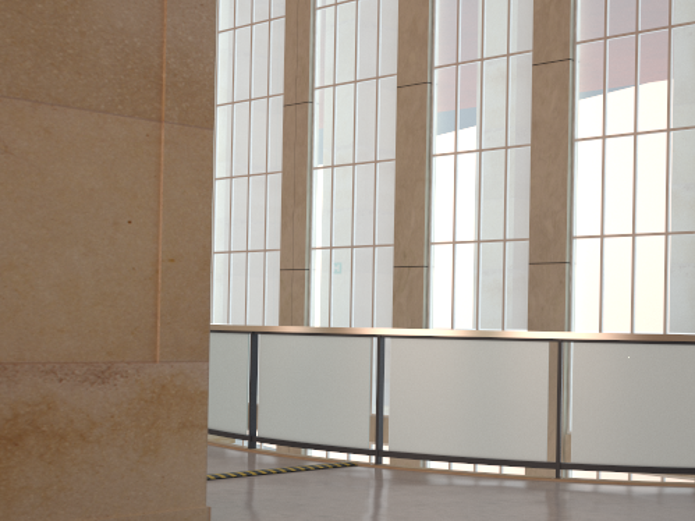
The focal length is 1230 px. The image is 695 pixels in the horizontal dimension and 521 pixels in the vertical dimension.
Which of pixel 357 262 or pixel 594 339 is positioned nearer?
pixel 594 339

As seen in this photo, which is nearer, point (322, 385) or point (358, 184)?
point (322, 385)

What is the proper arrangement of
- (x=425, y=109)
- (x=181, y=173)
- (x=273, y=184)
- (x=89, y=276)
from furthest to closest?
(x=273, y=184) → (x=425, y=109) → (x=181, y=173) → (x=89, y=276)

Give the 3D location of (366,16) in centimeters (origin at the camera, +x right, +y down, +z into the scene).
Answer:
(40, -491, 2505)

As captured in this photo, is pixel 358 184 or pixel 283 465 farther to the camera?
pixel 358 184

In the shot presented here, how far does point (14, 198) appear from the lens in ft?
31.9

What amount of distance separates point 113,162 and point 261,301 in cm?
1666

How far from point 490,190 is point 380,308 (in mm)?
3483

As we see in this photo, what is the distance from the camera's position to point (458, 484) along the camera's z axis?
1405cm

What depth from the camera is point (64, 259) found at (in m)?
10.0

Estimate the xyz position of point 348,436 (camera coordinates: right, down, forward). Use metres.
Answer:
(0.02, 2.30, 15.99)

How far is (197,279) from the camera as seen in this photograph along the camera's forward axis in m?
10.9

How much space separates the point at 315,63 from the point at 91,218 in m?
16.3

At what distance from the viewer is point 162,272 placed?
1065 centimetres

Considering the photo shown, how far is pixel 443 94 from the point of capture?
23.5 m

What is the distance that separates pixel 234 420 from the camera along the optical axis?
1778 cm

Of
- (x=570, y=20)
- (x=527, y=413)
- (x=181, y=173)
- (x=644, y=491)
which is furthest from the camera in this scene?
(x=570, y=20)

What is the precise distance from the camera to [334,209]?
25416 millimetres

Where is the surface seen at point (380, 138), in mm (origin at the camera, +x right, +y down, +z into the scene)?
(668, -2413, 24592)

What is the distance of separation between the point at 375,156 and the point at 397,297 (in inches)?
115

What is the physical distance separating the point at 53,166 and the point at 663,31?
42.6ft

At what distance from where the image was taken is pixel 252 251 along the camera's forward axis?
27.2 m

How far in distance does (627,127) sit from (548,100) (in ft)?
5.38
